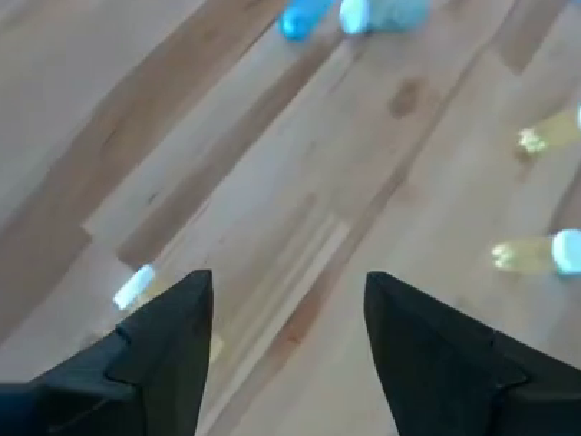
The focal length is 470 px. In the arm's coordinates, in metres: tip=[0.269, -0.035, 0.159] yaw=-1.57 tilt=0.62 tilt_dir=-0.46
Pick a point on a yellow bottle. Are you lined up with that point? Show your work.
Yellow bottle: at (134, 288)
Where the gripper would land, going straight down: (180, 300)
Gap right in the image ≈ -0.028 m
Gap up in the image ≈ 0.007 m
Image right, in the arm's axes = (cos(yaw), sin(yaw)) = (cos(-1.57), sin(-1.57)) = (0.001, -1.000)
Image up, in the arm's axes = (-sin(yaw), cos(yaw)) = (1.000, 0.001)
Move = gap right * image right + gap up * image up = -0.028 * (0.001, -1.000) + 0.007 * (1.000, 0.001) = (0.007, 0.028) m
Target = tip + move = (0.269, -0.035) + (0.007, 0.028) = (0.276, -0.007) m
Distance to move = sqrt(0.007^2 + 0.028^2) = 0.029 m
Lined up (within 0.02 m)? 0.029 >= 0.02, so no
